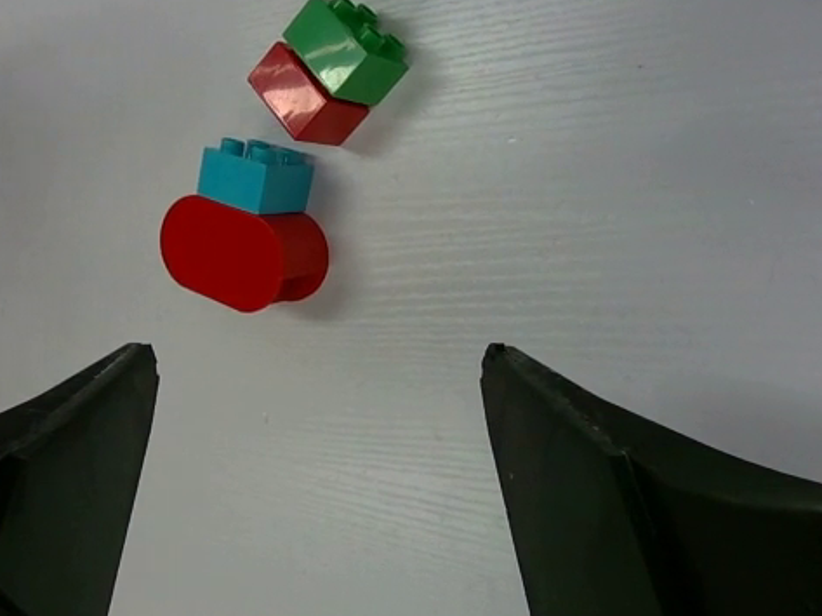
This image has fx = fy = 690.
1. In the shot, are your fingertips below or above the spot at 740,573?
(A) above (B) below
A
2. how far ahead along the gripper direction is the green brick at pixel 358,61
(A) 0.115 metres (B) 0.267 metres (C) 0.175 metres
A
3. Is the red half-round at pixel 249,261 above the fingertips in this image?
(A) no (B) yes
B
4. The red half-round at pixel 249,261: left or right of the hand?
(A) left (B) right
A
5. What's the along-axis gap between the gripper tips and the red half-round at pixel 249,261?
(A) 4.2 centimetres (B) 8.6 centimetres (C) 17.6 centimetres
B
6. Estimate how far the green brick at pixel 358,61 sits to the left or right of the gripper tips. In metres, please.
Right 0.013 metres.
